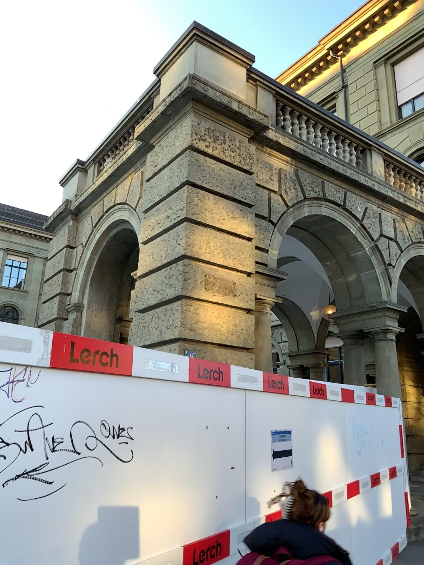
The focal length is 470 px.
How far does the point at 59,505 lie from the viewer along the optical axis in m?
1.88

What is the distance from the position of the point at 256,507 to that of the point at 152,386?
1430mm

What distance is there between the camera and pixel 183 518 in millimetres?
2574

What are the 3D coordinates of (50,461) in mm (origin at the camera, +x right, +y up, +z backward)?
(-641, -739, -1883)

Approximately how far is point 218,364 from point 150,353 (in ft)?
2.47

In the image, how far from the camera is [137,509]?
2254mm

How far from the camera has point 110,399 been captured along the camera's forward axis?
2217 millimetres

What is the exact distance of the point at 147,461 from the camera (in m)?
2.38

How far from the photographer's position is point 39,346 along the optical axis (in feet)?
6.18

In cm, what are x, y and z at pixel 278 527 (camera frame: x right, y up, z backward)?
(27, -100, -187)

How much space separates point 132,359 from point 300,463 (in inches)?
96.2

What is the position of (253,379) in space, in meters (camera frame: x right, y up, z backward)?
(0.32, -0.76, -3.47)

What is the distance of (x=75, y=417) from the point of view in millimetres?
2025

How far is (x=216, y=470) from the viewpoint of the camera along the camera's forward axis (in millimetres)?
2932

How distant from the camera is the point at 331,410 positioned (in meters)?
4.81
